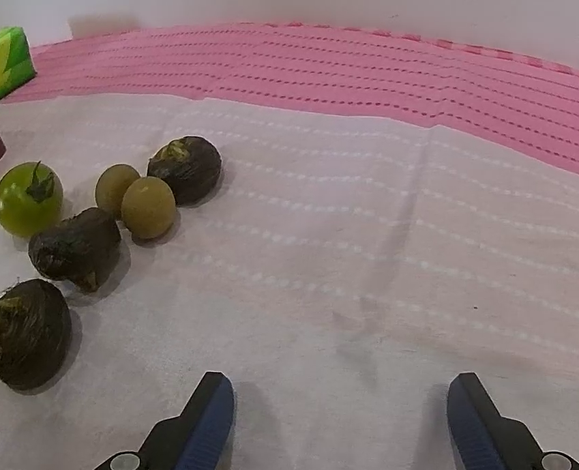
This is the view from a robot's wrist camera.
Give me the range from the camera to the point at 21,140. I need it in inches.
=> Approximately 10.5 inches.
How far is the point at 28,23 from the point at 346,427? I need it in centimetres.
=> Roughly 62.3 centimetres in a straight line.
